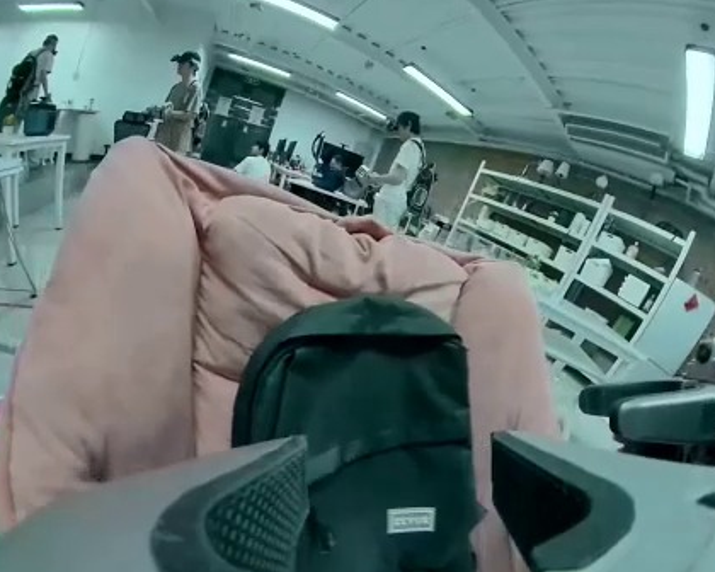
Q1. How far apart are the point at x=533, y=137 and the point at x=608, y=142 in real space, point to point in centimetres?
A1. 163 cm.

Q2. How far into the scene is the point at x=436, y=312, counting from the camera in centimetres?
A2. 38 cm.

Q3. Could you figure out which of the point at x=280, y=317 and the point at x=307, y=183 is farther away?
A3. The point at x=307, y=183.

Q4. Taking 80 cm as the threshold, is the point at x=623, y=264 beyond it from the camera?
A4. Yes.

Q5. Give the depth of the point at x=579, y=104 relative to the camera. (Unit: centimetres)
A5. 212 cm.

